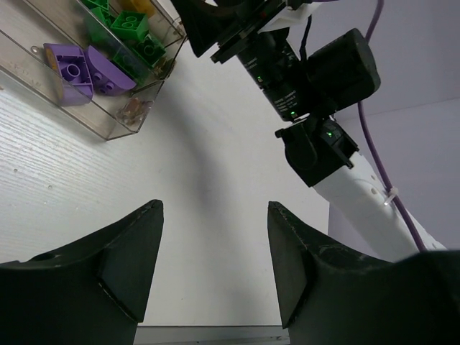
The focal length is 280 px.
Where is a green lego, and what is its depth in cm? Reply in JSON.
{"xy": [130, 25], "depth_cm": 33.7}
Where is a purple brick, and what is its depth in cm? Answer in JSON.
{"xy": [111, 82], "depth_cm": 32.2}
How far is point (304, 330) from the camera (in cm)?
8.3
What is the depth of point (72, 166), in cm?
31.3
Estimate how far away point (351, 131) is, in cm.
101.2
